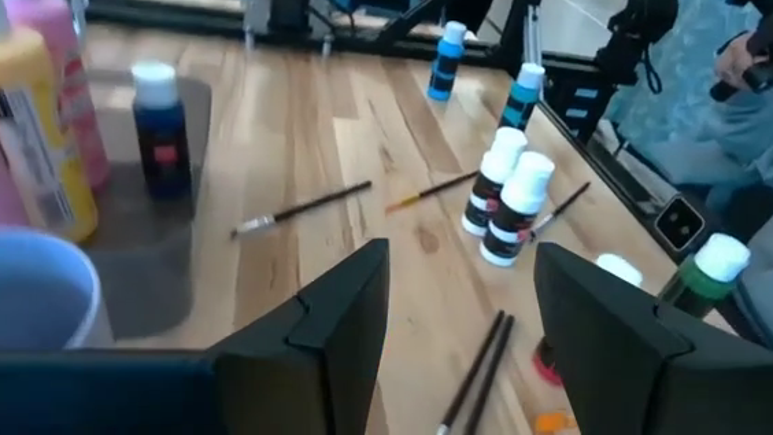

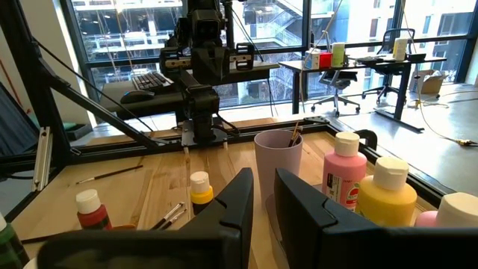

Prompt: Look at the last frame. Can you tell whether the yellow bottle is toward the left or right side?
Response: right

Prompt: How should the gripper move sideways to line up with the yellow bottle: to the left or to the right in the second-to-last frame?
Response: left

